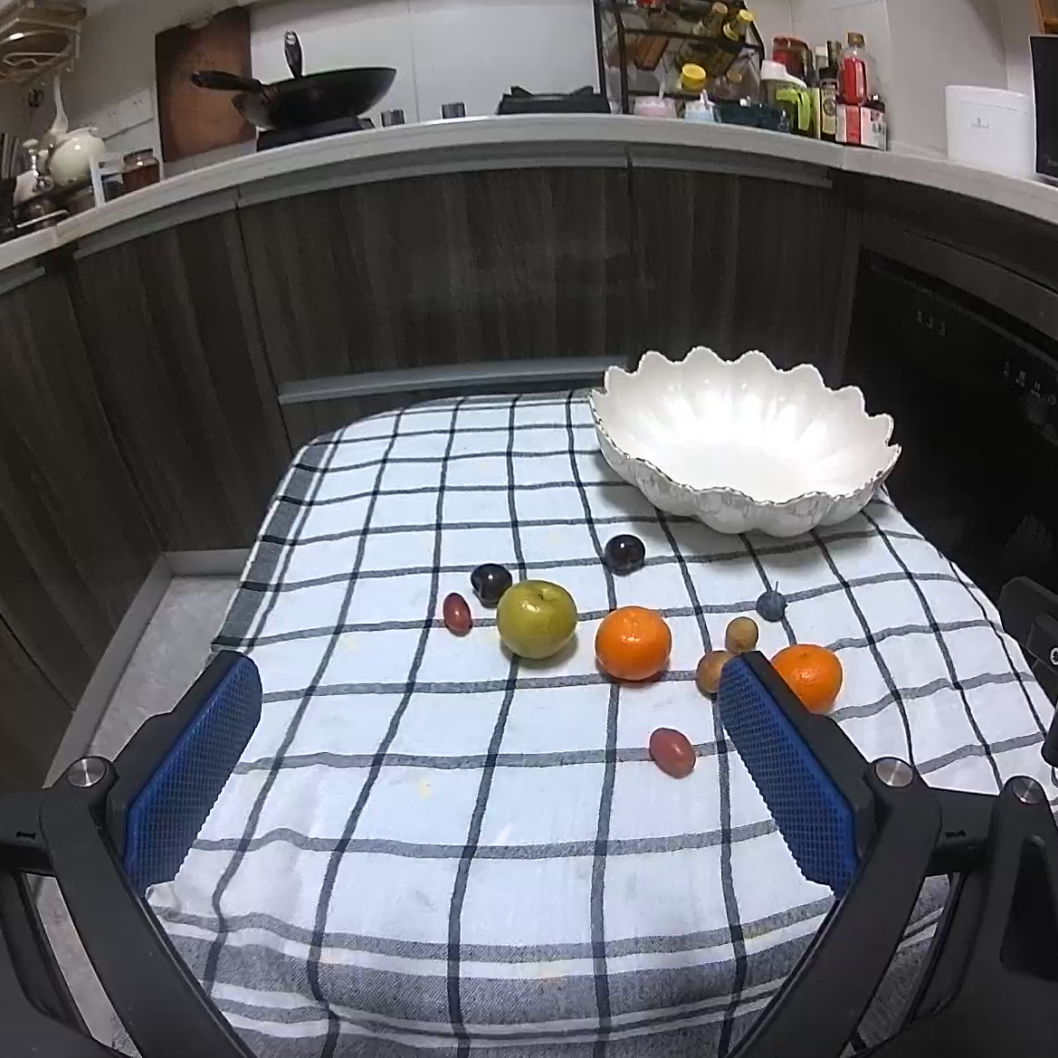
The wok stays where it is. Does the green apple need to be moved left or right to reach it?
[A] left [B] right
A
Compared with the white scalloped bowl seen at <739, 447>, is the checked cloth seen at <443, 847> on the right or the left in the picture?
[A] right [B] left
B
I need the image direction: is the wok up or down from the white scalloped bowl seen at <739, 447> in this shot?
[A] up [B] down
A
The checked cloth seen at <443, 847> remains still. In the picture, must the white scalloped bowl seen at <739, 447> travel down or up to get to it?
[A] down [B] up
A
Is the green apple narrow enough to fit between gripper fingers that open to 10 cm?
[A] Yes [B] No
A
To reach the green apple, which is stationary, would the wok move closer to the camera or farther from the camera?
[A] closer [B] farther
A
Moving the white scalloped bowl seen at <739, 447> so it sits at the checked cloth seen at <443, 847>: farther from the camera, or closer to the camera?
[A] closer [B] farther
A
